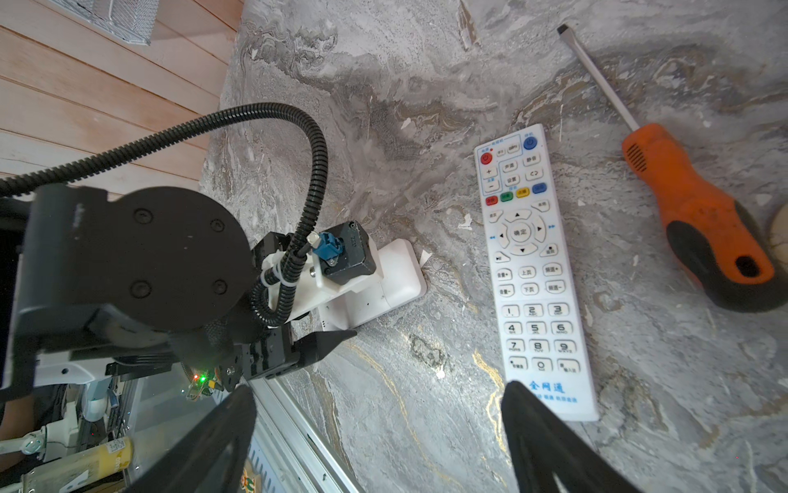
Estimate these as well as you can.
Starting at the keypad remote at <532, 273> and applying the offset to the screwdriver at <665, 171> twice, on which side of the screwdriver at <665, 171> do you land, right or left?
right

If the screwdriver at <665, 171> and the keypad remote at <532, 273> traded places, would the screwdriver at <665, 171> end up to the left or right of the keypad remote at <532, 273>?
left

